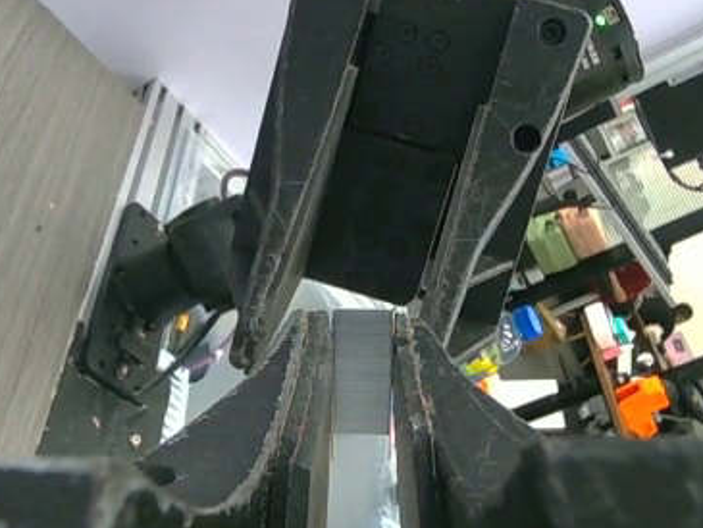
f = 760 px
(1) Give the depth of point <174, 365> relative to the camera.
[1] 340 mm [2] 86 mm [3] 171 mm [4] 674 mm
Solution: [4] 674 mm
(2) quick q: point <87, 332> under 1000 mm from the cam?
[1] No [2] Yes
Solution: [2] Yes
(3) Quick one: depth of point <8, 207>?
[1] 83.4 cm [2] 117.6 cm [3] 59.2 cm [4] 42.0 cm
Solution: [3] 59.2 cm
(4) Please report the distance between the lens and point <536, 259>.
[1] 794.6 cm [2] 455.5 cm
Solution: [2] 455.5 cm
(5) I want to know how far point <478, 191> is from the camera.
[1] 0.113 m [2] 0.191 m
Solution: [2] 0.191 m
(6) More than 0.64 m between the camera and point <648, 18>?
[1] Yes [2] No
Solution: [1] Yes
